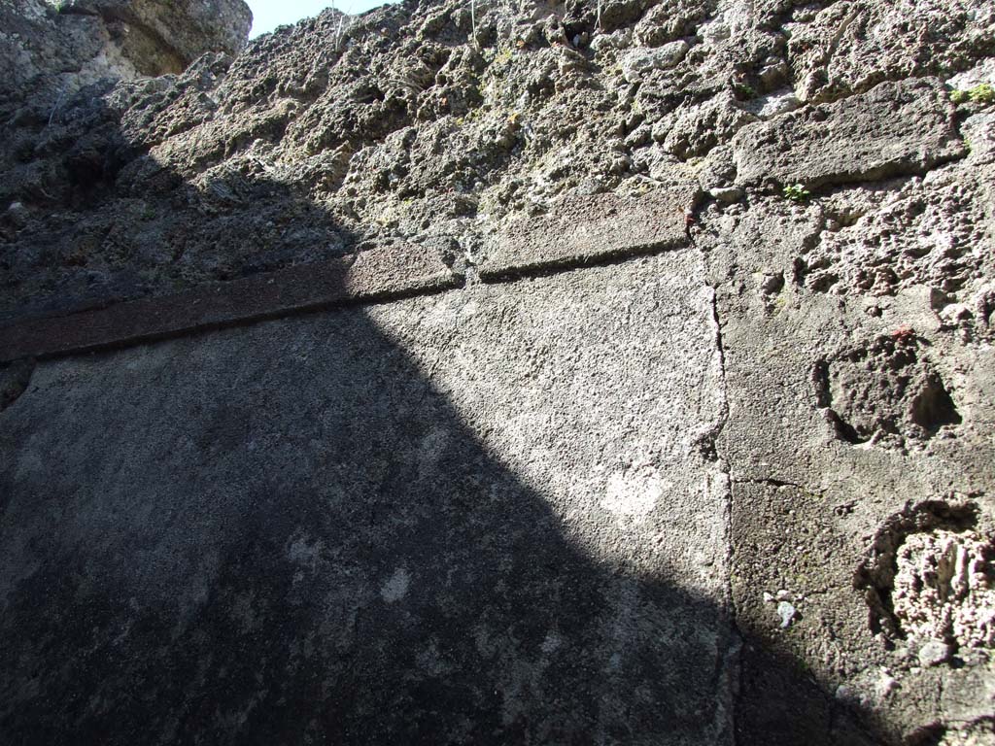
Operator: What is the maximum extent of the volcanic stone block at (852,138)? Use m. Tell me briefly.
Robot: 0.34 metres or so.
Operator: How far from the camera would you say the volcanic stone block at (852,138) is? Use m. Tell me briefly.
Robot: Estimated at 1.38 metres.
